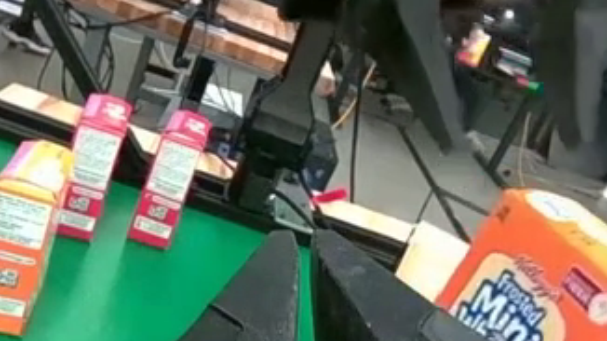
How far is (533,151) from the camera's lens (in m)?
4.75

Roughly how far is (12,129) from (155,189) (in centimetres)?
23.6

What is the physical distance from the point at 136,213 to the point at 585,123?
0.44m

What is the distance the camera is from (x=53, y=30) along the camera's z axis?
0.63 m

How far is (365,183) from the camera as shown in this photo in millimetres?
3618

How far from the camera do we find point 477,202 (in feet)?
12.63

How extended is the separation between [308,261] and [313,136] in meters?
0.14

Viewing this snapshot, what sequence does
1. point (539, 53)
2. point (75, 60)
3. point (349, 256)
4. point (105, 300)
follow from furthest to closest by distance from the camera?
point (75, 60), point (105, 300), point (539, 53), point (349, 256)

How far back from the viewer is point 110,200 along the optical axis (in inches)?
25.59

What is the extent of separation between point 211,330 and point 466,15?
24.7 centimetres

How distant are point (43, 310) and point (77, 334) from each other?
3.5 centimetres

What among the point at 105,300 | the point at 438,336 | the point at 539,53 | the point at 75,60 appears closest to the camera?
the point at 438,336

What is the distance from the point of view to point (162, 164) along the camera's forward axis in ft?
1.84

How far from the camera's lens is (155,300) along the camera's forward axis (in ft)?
1.73

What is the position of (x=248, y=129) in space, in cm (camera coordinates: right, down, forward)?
(-6.3, -4.6, 68.0)

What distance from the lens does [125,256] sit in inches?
22.30

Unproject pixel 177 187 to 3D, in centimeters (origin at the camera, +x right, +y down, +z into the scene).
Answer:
(-12.1, 1.6, 57.3)

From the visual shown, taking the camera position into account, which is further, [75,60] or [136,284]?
[75,60]

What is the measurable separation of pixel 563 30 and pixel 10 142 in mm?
610

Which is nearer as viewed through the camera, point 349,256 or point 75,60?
point 349,256

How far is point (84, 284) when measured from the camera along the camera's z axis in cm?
50.7

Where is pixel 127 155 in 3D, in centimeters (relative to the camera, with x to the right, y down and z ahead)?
(-20.6, -1.8, 69.1)
